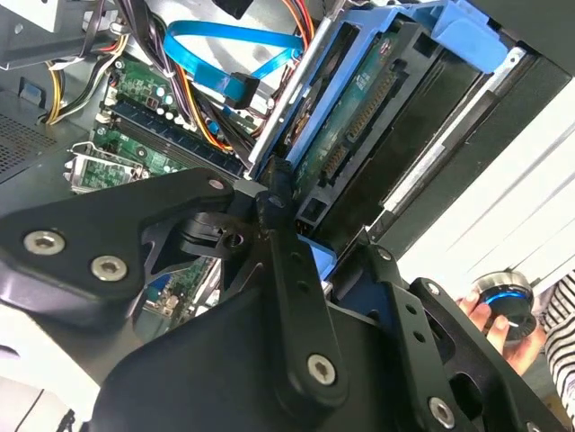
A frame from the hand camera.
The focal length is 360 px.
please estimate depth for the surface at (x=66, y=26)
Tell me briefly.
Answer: 233 mm from the camera.
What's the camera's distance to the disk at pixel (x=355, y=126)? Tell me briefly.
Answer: 113 mm or so.
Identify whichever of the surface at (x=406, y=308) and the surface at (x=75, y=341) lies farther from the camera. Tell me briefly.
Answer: The surface at (x=406, y=308) is the farther one.
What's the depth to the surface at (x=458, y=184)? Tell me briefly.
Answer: 180 mm from the camera.
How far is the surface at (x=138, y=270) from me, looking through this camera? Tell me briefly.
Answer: I'd say 69 mm.
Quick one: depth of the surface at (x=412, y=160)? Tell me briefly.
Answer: Looks like 114 mm.
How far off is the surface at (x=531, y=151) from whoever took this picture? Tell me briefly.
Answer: The surface at (x=531, y=151) sits about 343 mm away.
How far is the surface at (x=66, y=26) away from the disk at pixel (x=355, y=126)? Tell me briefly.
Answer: Estimated: 227 mm.
